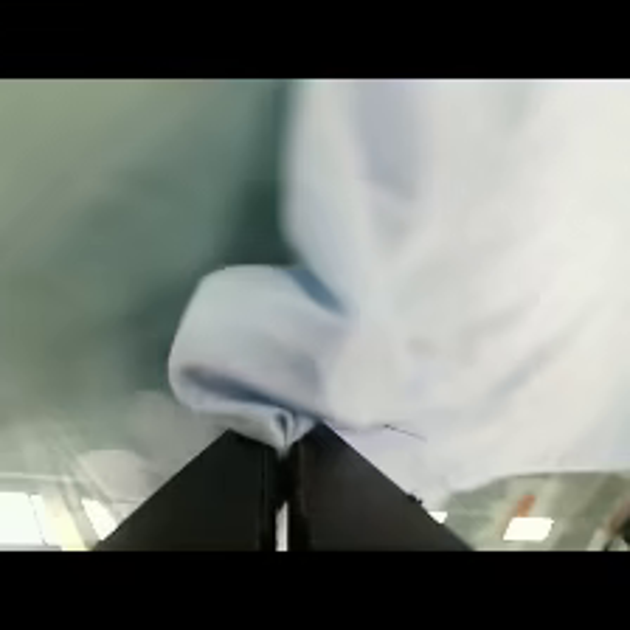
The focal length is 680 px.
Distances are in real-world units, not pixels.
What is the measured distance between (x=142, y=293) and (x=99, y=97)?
0.171 ft

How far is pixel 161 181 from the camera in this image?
16.6 centimetres

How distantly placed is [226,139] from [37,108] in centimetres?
4.8

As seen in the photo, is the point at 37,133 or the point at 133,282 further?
the point at 133,282

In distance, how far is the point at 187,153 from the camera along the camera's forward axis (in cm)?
16.6

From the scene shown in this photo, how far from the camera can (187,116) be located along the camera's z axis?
161 millimetres

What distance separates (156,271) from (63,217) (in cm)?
3.0

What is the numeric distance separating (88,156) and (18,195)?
0.018m

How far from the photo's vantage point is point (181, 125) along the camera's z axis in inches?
6.35

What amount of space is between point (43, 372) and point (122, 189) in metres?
0.051

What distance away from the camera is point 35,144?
0.142 metres

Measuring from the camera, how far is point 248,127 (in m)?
0.171

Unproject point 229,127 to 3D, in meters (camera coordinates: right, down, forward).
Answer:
(-0.016, -0.050, 0.169)

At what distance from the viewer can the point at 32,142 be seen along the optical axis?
141 millimetres

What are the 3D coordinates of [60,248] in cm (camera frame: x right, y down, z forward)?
(-5.4, -1.8, 15.7)

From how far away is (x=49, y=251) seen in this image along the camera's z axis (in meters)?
0.156

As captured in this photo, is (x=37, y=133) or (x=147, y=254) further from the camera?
(x=147, y=254)

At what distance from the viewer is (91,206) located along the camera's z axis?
15.8cm

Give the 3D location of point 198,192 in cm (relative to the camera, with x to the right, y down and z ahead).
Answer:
(-2.4, -3.4, 17.3)

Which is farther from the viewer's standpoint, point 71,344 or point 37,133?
point 71,344
